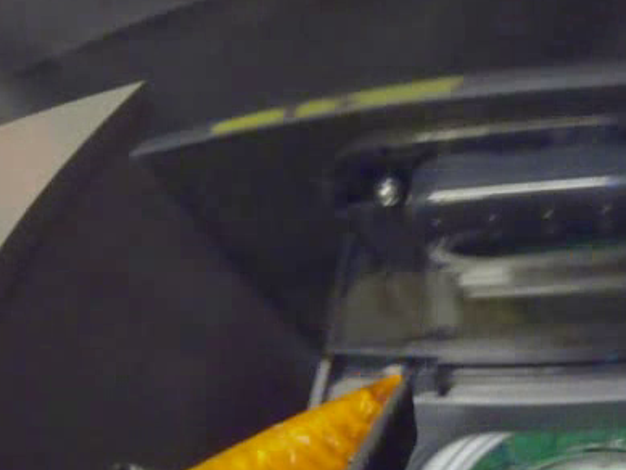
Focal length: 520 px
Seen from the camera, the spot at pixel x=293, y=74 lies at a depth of 60.9 centimetres.
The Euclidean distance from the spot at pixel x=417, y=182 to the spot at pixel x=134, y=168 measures 16.9 centimetres.
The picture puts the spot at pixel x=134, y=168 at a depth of 28.5 centimetres.
